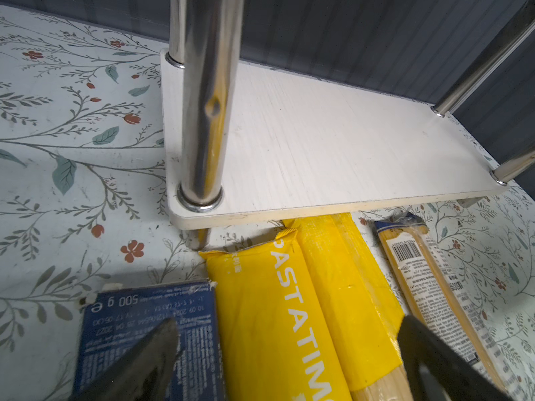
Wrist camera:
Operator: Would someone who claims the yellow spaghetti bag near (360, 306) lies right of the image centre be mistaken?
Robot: no
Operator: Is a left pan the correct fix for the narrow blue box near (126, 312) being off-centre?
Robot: yes
